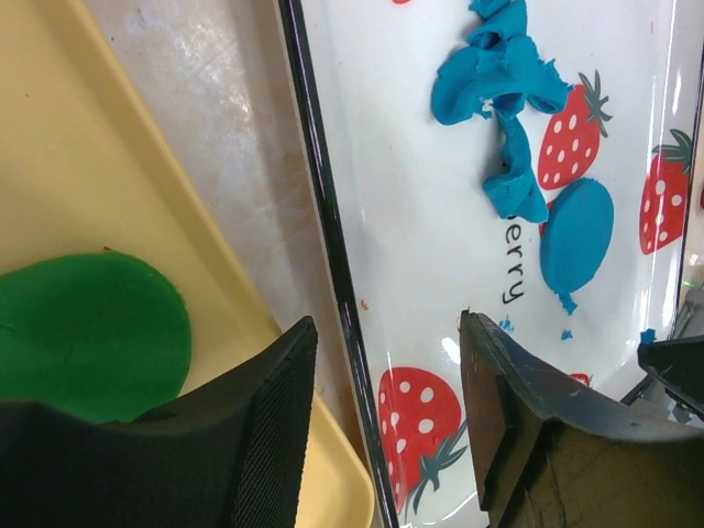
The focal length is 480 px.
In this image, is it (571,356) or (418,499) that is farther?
(571,356)

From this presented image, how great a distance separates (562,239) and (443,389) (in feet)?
0.327

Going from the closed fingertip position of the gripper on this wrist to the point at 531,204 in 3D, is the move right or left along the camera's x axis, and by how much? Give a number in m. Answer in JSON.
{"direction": "right", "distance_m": 0.064}

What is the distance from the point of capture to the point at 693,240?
350mm

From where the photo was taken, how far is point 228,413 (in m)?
0.076

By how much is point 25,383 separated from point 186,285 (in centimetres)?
4.4

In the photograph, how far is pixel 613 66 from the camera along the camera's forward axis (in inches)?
9.11

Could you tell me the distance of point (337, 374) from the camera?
18.5cm

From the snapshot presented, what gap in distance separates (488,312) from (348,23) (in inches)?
5.56

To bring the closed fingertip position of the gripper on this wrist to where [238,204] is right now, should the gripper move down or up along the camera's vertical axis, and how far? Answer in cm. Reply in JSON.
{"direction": "up", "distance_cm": 3.8}

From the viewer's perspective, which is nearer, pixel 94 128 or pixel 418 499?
pixel 94 128

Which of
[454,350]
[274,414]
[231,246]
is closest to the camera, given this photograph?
[274,414]

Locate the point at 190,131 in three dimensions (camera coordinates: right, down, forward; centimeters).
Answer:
(-4.4, -3.7, 13.5)

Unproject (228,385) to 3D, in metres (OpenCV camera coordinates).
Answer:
(-0.023, 0.023, 0.092)

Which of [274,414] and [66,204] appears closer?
[274,414]

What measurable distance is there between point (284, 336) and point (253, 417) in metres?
0.050

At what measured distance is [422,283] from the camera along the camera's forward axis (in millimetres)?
196

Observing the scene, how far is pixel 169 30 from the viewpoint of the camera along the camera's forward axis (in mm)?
126

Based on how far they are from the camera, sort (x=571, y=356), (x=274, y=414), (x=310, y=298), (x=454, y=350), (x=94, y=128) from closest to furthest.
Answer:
(x=274, y=414)
(x=94, y=128)
(x=310, y=298)
(x=454, y=350)
(x=571, y=356)

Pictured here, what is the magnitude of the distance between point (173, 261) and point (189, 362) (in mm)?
31

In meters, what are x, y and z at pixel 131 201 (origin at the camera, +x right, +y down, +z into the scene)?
(-0.057, -0.016, 0.130)

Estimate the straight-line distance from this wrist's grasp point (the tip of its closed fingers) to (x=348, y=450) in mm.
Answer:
63

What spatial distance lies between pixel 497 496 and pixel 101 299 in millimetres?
108

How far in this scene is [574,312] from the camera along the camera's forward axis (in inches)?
10.61

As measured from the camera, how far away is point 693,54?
272mm

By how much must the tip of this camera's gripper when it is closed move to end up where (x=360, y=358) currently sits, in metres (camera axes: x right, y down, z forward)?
(-0.010, 0.015, 0.024)

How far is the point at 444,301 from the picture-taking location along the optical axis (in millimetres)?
206
